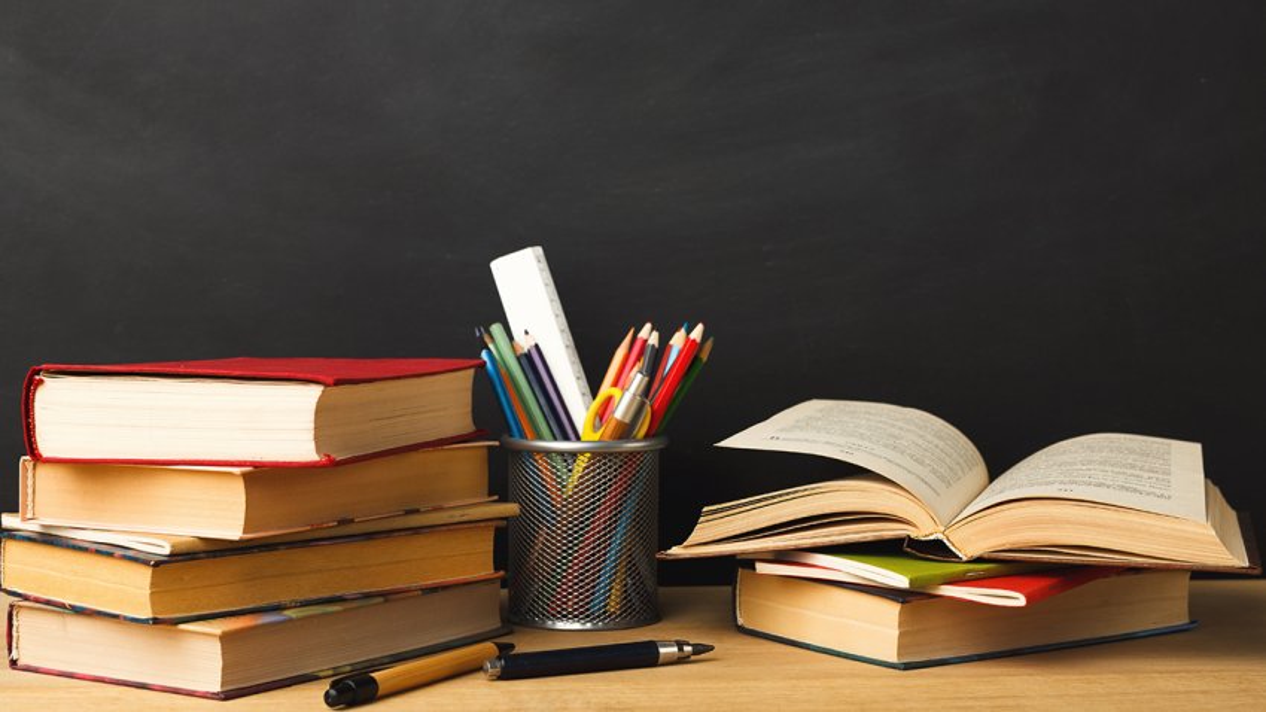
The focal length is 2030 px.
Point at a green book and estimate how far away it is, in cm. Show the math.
Position in the image: (898, 565)
Edges: (752, 556), (1047, 568)
Apparent size = √((1047 − 752)² + (568 − 556)²) = 295 px
True size ≈ 13.6 cm
Depth = focal length × true size / apparent size = 2030 × 13.6 / 295 = 93.6 cm
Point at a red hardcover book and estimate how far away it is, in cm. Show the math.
Position in the image: (246, 411)
Edges: (23, 416), (469, 402)
Apparent size = √((469 − 23)² + (416 − 402)²) = 446 px
True size ≈ 20.2 cm
Depth = focal length × true size / apparent size = 2030 × 20.2 / 446 = 91.9 cm
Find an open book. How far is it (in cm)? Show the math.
Position in the image: (974, 508)
Edges: (706, 508), (1247, 526)
Apparent size = √((1247 − 706)² + (526 − 508)²) = 541 px
True size ≈ 25.9 cm
Depth = focal length × true size / apparent size = 2030 × 25.9 / 541 = 97.2 cm
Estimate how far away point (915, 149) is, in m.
1.177
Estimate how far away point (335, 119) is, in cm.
115.8
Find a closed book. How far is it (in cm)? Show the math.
Position in the image: (250, 492)
Edges: (18, 505), (487, 483)
Apparent size = √((487 − 18)² + (505 − 483)²) = 470 px
True size ≈ 21.3 cm
Depth = focal length × true size / apparent size = 2030 × 21.3 / 470 = 92.0 cm
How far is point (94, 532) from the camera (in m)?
0.914
